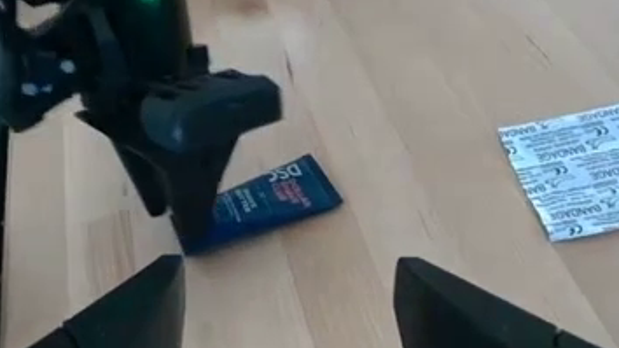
[request] When you look at this picture and think about how far things are from the camera, which would you say is nearer, the surface at column 254, row 299 or the surface at column 132, row 305?
a. the surface at column 132, row 305
b. the surface at column 254, row 299
[reply] a. the surface at column 132, row 305
[request] What distance separates the surface at column 277, row 13 from the camera?
a. 0.477 metres
b. 0.323 metres
c. 1.044 metres
d. 0.706 metres
[reply] a. 0.477 metres
[request] How far away from the viewer does the surface at column 4, row 242 sit?
a. 0.187 metres
b. 0.382 metres
c. 0.092 metres
[reply] b. 0.382 metres
[request] How much distance separates the camera from the surface at column 62, row 280?
a. 0.234 metres
b. 0.354 metres
[reply] b. 0.354 metres
[request] From the camera, how far is the surface at column 431, row 72?
a. 1.156 metres
b. 0.691 metres
c. 0.414 metres
d. 1.932 metres
[reply] c. 0.414 metres
[request] i need the depth for the surface at column 567, row 88
a. 0.389 metres
b. 0.218 metres
[reply] a. 0.389 metres
